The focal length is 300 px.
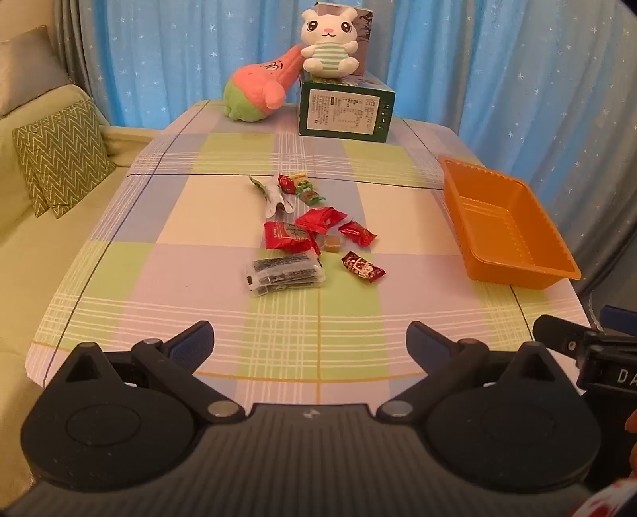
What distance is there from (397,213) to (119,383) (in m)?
0.458

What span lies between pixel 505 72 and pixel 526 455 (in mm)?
1077

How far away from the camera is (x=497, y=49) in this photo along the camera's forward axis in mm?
628

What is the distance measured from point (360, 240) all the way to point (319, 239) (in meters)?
0.055

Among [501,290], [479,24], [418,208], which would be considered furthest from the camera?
[479,24]

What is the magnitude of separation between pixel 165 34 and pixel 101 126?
0.539 metres

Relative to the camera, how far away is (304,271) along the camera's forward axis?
1.108 feet

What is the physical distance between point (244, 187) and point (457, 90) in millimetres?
727

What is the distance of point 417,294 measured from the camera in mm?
354

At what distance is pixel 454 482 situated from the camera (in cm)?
3.6

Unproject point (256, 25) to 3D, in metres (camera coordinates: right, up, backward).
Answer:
(-0.177, 0.747, -0.760)

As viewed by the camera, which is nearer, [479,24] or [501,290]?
[501,290]

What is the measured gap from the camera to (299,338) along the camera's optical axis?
300 mm

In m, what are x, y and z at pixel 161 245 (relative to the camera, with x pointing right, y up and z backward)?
(-0.201, 0.009, -0.369)

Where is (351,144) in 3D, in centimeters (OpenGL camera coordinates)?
(8.9, 23.7, -62.0)

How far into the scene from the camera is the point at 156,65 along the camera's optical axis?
935mm

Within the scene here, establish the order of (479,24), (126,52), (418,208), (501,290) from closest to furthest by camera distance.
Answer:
(501,290) < (418,208) < (479,24) < (126,52)

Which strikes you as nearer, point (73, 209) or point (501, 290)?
point (501, 290)

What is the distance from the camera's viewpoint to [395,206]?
1.569 feet

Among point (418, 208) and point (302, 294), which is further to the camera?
point (418, 208)

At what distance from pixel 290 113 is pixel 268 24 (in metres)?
0.404

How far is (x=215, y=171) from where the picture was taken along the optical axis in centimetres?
50.0

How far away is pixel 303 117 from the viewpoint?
1.965ft
